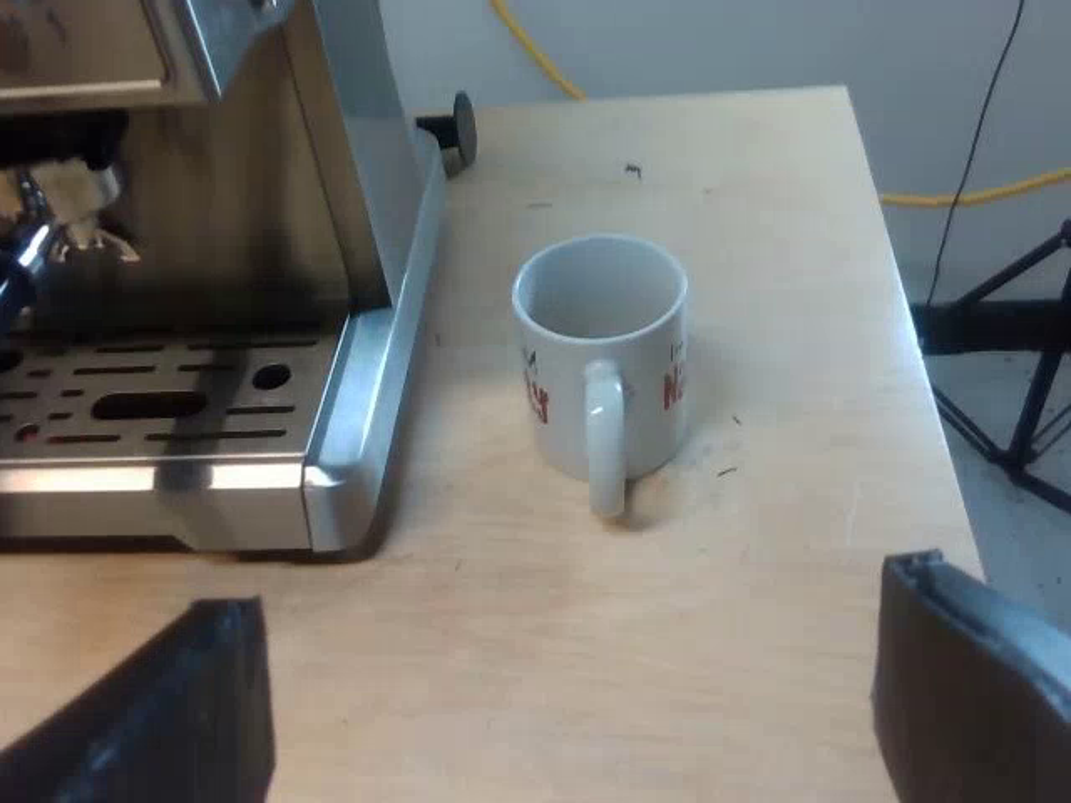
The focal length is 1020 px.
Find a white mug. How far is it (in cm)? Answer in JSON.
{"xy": [601, 368], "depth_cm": 44.7}
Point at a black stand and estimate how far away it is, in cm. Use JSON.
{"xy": [1045, 382], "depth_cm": 134.5}
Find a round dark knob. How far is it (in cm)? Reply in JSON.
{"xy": [456, 131], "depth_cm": 69.9}
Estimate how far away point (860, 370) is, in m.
0.547
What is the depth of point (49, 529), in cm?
48.6
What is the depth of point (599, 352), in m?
0.445
